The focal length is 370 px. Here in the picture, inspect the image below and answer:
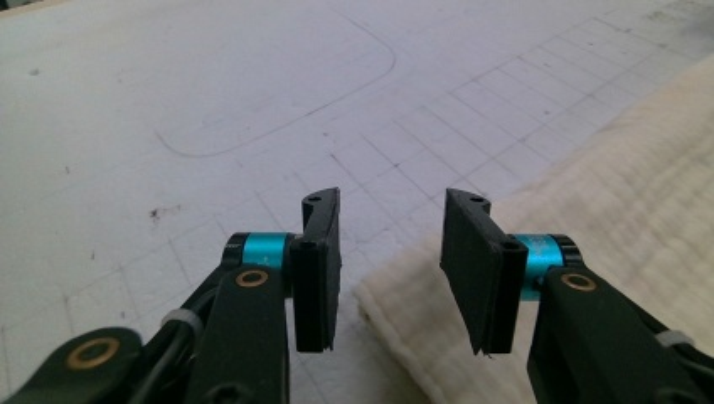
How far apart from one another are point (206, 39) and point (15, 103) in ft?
0.36

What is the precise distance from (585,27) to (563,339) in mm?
261

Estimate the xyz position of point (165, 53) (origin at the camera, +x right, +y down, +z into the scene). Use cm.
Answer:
(-12.2, -9.5, 23.1)

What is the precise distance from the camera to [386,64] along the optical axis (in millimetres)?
220

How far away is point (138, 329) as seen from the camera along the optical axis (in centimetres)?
12.2

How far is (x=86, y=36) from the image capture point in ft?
0.81

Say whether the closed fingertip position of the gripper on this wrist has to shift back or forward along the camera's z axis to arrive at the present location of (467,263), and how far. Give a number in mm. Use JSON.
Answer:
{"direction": "back", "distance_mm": 27}

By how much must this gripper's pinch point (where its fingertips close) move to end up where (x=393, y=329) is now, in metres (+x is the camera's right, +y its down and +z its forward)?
(0.002, 0.035, 0.008)

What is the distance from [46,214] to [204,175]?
0.218 feet

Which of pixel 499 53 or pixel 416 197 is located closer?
pixel 416 197

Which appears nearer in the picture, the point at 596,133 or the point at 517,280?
the point at 517,280

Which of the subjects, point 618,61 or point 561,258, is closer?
point 561,258

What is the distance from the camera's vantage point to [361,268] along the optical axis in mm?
138

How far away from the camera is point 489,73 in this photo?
21.3 centimetres

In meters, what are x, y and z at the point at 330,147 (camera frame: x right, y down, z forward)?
(-0.013, -0.026, 0.177)

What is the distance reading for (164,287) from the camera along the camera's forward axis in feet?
0.44

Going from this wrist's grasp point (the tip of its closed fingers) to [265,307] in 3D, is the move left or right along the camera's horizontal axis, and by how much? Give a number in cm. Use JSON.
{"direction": "left", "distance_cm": 2.5}

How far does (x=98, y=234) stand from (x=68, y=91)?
0.374ft

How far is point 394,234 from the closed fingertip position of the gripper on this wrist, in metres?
0.04

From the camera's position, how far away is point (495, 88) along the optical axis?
205mm

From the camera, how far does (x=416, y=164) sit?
0.17 metres

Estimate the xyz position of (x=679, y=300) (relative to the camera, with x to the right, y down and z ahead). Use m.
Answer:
(0.115, 0.035, 0.130)

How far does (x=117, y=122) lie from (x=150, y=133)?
23mm

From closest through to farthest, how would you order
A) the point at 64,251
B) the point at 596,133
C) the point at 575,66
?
the point at 64,251
the point at 596,133
the point at 575,66

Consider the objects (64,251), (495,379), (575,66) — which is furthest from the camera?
(575,66)

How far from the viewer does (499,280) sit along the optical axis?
0.235 feet

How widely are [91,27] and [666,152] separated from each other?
357mm
